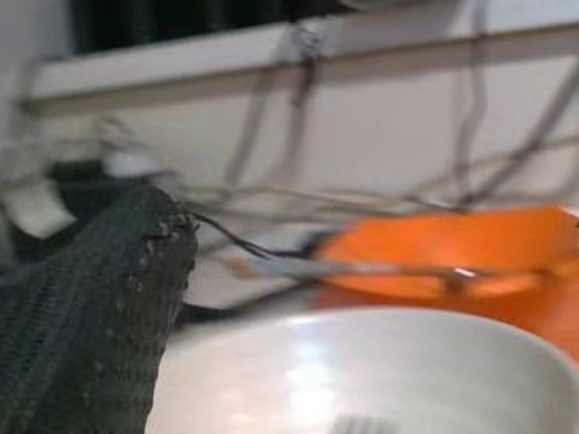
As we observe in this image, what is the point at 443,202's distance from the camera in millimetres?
585

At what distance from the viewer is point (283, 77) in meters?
0.648

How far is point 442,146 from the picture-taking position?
592mm

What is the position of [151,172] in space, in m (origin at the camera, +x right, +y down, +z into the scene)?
(-0.136, -0.045, 0.650)

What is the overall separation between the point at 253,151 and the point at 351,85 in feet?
0.414

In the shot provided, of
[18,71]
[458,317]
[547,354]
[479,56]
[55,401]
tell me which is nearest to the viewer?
[55,401]

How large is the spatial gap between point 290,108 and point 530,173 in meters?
0.244

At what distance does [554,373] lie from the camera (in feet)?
0.663

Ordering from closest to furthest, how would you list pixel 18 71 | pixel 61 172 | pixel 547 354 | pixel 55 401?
pixel 55 401 → pixel 547 354 → pixel 61 172 → pixel 18 71

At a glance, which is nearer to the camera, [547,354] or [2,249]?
[547,354]

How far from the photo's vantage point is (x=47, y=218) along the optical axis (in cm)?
60.8

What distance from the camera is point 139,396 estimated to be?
8.4 centimetres

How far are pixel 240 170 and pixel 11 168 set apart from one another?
0.244 m

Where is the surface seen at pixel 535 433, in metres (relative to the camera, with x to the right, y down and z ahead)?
(0.077, 0.067, 0.200)

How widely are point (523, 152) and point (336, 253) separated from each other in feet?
0.731

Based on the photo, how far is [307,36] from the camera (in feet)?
1.946

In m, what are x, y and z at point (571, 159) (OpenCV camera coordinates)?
(0.249, -0.051, 0.550)

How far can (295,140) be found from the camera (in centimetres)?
65.7

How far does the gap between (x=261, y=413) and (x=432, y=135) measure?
385 mm

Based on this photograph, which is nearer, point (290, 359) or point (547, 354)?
point (547, 354)

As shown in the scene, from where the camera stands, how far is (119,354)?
7.6cm

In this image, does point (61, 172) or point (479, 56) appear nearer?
point (479, 56)

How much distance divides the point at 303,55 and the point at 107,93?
0.263m
